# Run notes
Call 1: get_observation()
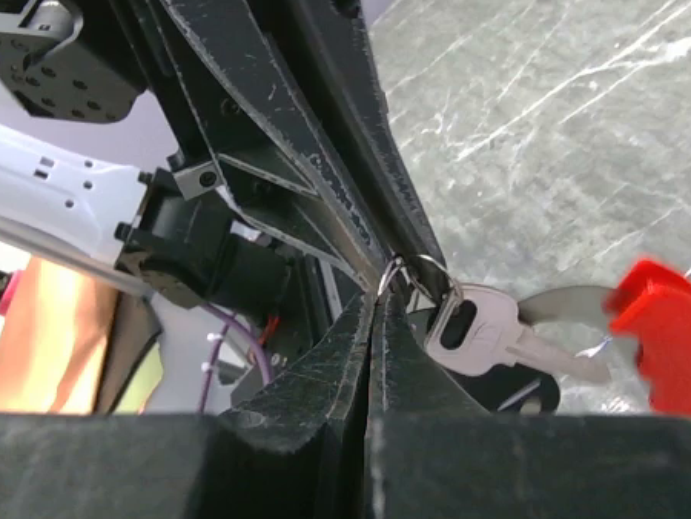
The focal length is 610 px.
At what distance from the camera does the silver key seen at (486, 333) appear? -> About 15.9 cm.
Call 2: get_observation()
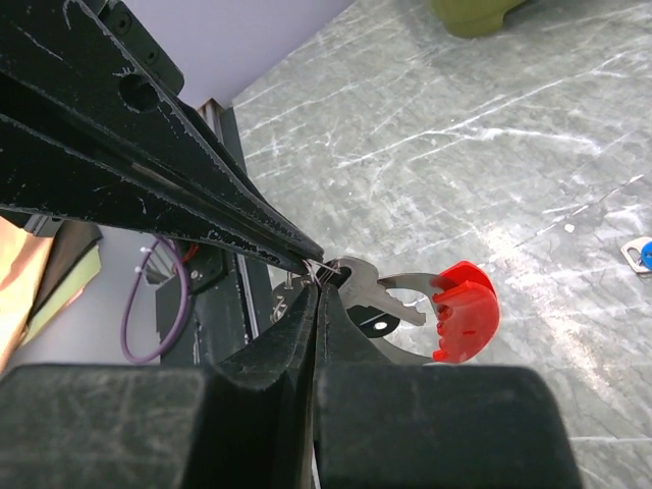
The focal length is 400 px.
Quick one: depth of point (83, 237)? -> About 70.0 cm.
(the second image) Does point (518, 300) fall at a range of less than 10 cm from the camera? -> No.
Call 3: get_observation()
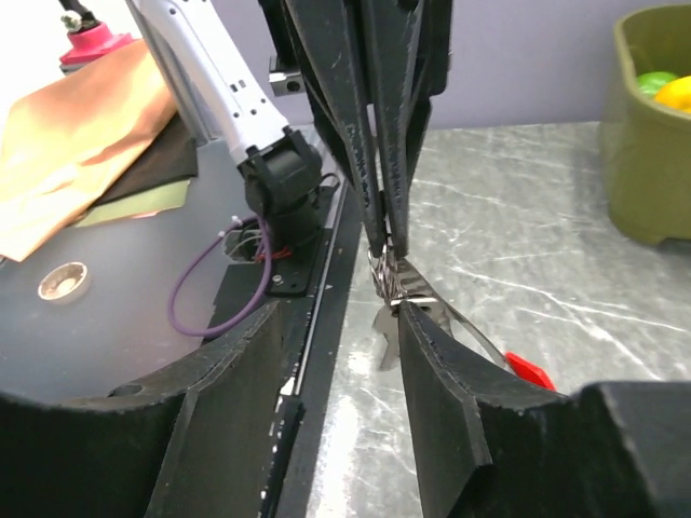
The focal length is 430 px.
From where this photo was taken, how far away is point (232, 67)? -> About 43.4 cm.
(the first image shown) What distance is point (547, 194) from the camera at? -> About 35.1 cm.
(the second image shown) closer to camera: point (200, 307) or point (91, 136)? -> Point (91, 136).
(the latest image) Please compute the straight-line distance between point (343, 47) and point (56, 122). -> About 86.1 cm.
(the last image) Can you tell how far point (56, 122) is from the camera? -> About 77.2 cm.
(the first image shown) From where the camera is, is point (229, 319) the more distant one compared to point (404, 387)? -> Yes.
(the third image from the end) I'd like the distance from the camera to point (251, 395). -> About 51.5 cm.
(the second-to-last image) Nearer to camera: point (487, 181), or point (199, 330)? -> Point (487, 181).
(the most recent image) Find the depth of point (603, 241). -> About 49.5 cm.
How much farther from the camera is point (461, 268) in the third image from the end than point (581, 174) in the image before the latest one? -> 7.9 cm.
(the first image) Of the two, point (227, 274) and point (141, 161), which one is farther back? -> Point (141, 161).
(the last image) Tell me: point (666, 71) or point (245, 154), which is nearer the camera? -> Point (245, 154).
